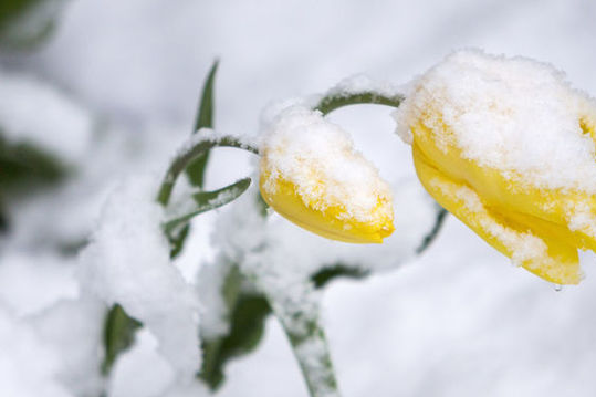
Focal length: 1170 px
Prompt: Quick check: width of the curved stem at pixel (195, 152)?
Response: 0.005 m

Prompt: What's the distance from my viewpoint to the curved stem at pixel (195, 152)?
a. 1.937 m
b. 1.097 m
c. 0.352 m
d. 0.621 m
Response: c

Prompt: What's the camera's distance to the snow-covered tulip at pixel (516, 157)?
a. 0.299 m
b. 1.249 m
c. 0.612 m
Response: a

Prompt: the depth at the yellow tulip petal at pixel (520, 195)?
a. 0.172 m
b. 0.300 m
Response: b

